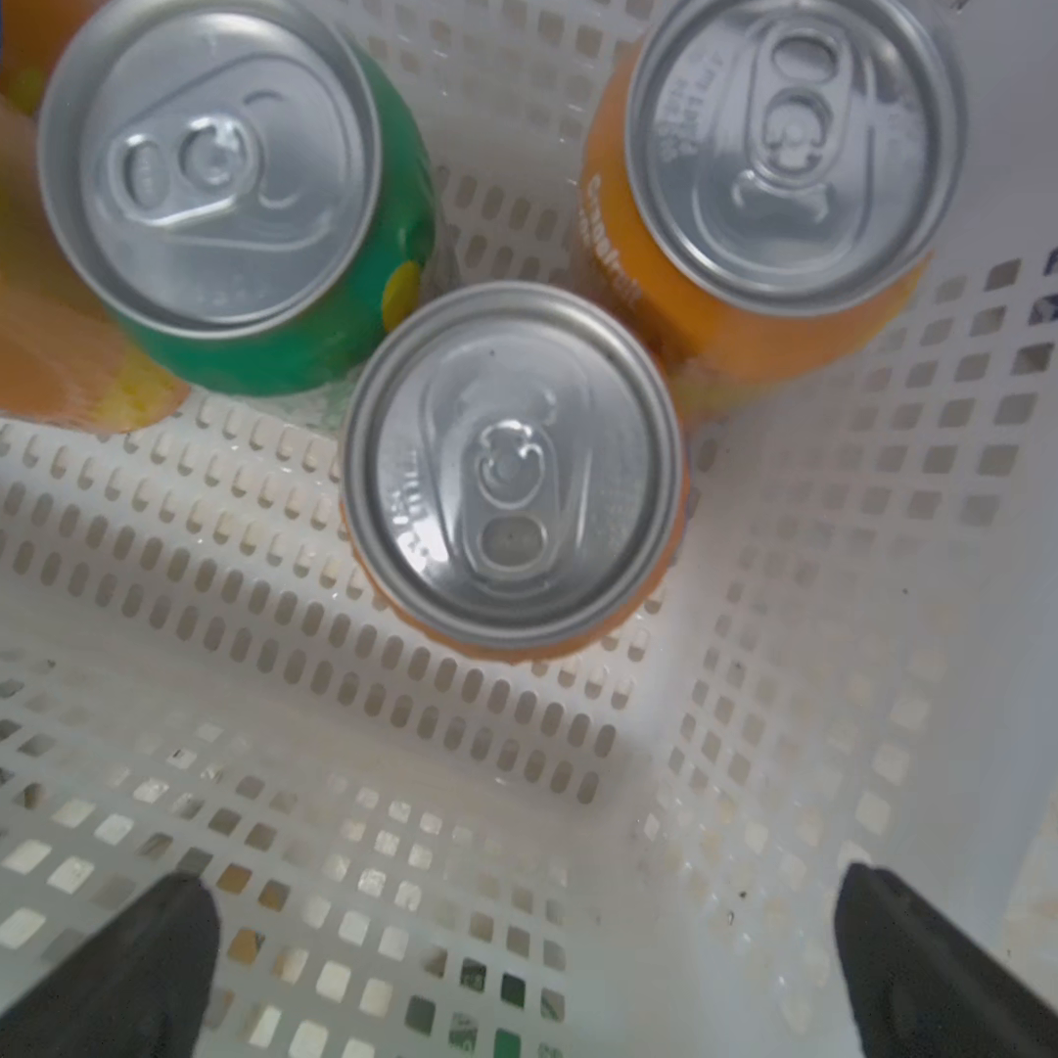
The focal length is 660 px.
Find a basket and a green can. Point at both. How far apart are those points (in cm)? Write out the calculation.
Basket: at (3, 668), depth ≈ 19.1 cm
Green can: at (238, 191), depth ≈ 10.6 cm
Gap in the image plane ≈ 14.0 cm
Depth gap = 19.1 − 10.6 = 8.5 cm
Distance = √(gap in the image plane² + depth gap²) = √(14.0² + 8.5²) = 16.4 cm
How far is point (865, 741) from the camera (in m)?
0.146
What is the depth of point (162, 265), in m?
0.107
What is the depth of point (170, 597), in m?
0.218
